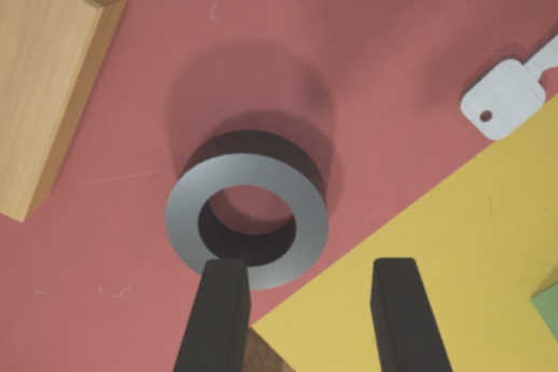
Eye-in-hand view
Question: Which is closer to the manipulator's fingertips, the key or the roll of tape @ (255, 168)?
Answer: the roll of tape

